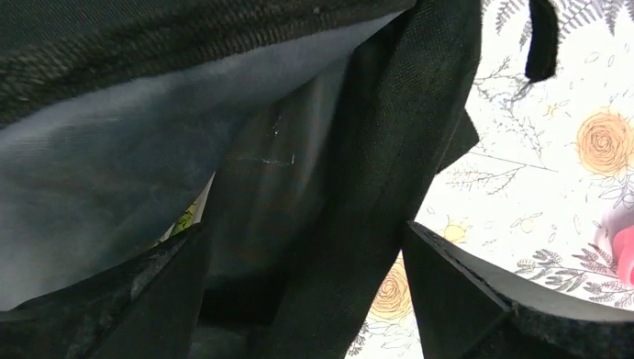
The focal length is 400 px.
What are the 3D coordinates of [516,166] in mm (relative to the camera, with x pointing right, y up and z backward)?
(127, 8, -256)

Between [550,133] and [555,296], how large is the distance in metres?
0.214

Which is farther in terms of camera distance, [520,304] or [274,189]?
[274,189]

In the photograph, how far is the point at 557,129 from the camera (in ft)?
0.856

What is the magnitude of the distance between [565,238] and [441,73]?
0.184 m

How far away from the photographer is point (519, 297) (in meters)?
0.080

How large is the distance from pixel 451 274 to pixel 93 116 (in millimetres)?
90

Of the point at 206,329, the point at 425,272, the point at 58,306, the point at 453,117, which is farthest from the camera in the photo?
the point at 206,329

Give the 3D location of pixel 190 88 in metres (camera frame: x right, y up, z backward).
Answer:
(-0.028, 0.020, -0.087)

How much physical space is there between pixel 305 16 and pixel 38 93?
0.055 meters

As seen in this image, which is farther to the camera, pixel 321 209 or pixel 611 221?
pixel 611 221

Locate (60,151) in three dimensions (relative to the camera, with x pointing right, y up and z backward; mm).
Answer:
(-55, 6, -83)

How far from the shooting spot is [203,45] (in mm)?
81

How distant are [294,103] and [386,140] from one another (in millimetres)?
37

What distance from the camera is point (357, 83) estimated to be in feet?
0.472

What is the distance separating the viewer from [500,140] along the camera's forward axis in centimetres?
25.6

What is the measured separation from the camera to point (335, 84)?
0.479ft

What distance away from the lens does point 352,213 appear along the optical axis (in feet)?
0.482

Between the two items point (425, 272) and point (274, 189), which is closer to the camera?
point (425, 272)

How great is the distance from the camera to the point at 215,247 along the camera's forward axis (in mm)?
159

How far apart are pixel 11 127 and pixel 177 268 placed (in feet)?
0.184

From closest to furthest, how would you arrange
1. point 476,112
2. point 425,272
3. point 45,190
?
point 45,190 → point 425,272 → point 476,112

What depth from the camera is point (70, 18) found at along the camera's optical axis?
14.2 centimetres
